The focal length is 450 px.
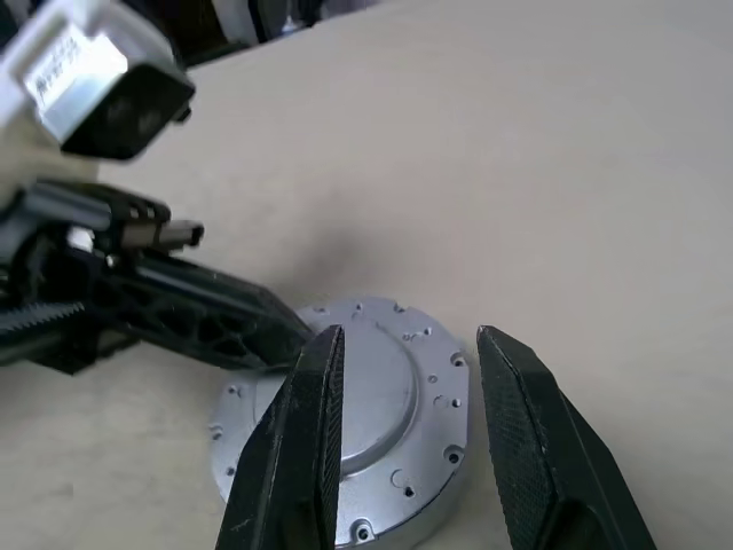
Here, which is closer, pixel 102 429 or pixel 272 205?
pixel 102 429

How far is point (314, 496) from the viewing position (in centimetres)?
6.0

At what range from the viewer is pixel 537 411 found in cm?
7.2

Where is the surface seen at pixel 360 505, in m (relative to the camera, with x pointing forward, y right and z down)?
(0.128, 0.000, 0.066)

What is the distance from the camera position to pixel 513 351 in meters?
0.087

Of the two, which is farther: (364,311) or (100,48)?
(364,311)

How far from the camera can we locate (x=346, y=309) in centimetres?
18.0

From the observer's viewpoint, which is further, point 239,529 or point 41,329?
point 41,329

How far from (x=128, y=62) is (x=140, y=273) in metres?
0.060

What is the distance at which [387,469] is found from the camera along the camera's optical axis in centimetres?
13.5

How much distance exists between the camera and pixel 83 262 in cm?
13.7

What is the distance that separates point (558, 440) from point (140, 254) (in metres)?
0.129

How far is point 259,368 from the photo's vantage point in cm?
15.2

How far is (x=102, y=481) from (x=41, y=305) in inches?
3.80

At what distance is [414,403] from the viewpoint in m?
0.146

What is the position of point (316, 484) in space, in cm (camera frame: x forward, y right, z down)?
(6.2, -0.6, 2.9)

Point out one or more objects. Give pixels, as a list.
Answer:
- lid (349, 435)

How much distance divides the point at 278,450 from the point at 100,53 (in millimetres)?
116
